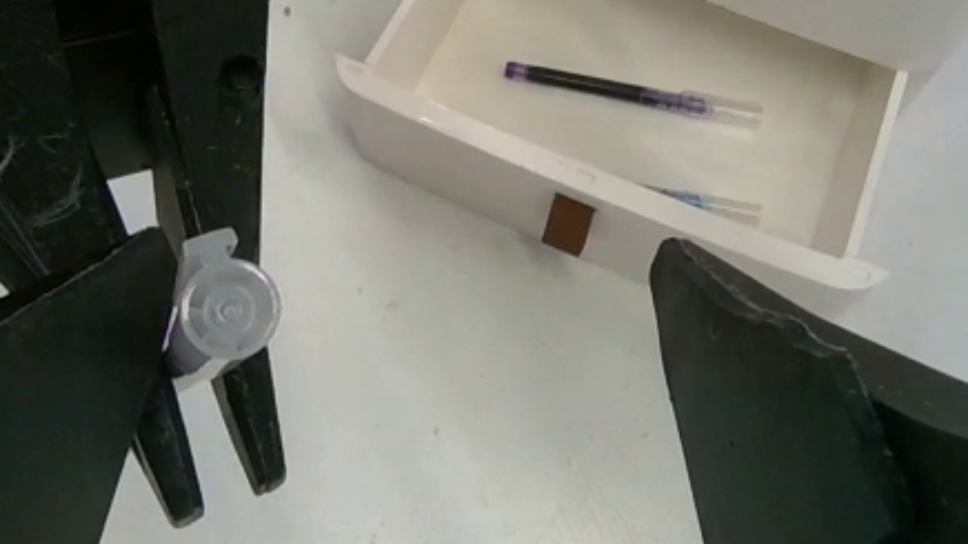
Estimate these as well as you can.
What's the fingertip-to-target distance if the target is the purple pen at 622,87?
[a] 1.330m
[b] 0.858m
[c] 0.553m
[d] 0.357m
=> [d]
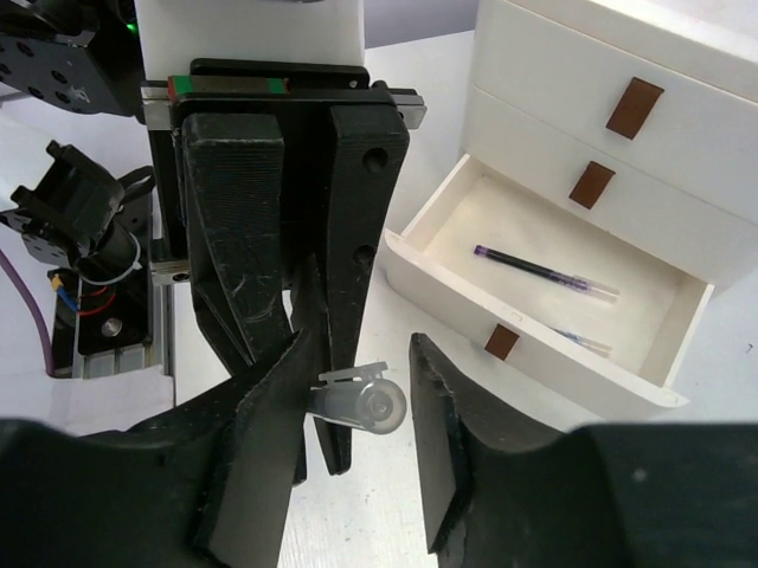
What's the fingertip-to-target distance if the target is the purple-black pen at 545,270?
[a] 0.351m
[b] 0.164m
[c] 0.754m
[d] 0.076m
=> [a]
